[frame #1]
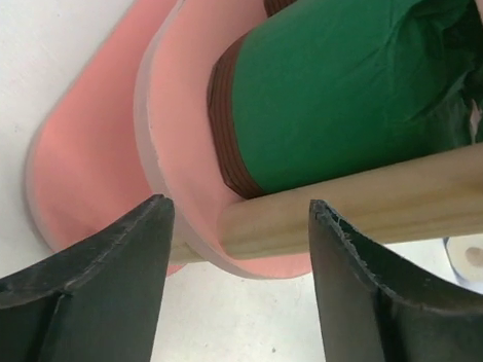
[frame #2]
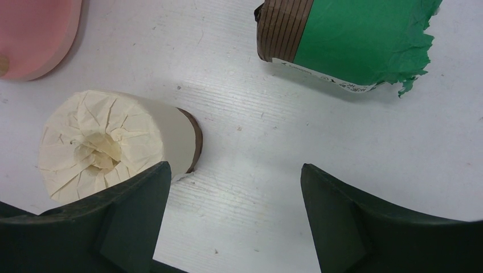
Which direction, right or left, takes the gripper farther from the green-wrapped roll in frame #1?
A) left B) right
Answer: A) left
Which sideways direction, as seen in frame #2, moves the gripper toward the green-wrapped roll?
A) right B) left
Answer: A) right
